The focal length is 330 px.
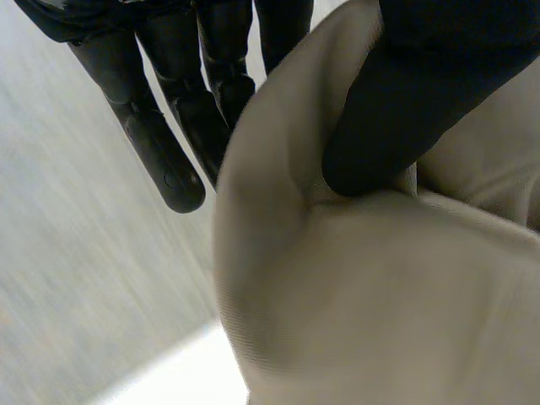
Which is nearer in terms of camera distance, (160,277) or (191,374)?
(191,374)

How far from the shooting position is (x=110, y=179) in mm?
555

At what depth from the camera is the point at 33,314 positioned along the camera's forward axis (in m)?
0.497

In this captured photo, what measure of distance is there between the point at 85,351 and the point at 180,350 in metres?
0.151

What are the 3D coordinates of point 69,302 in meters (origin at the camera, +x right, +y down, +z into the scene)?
(-0.318, 0.154, 0.518)

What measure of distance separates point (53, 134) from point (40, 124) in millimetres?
23

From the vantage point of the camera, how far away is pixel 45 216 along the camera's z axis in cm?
51.1

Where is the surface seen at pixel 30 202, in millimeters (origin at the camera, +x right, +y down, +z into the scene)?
(-369, -4, 504)

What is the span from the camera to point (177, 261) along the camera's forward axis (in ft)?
1.951

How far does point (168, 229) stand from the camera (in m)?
0.591

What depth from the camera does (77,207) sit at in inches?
20.89

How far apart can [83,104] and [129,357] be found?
0.428m

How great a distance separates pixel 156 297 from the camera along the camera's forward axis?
57.5 centimetres

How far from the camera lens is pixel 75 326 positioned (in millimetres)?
520

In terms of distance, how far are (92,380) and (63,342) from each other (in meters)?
0.077
